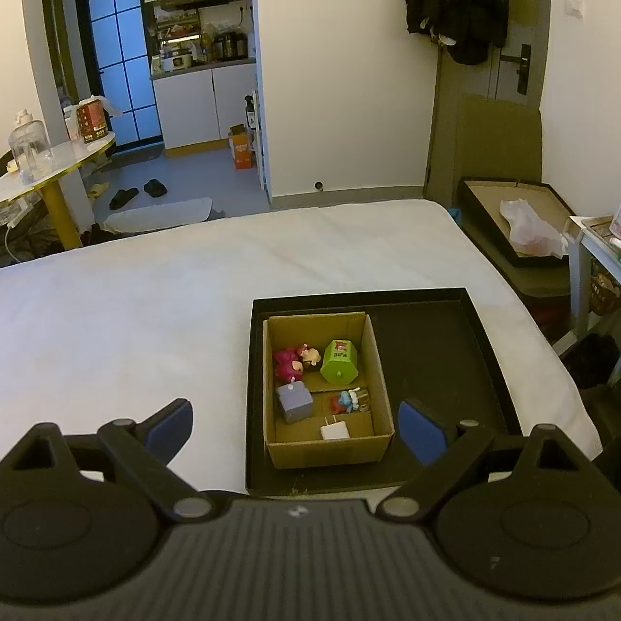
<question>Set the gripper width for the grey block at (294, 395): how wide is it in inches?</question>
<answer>1.7 in</answer>
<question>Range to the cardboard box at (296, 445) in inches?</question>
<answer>14.9 in</answer>
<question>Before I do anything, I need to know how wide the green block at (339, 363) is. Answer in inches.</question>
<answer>1.9 in</answer>
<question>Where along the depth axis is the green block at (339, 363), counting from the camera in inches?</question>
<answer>19.8 in</answer>
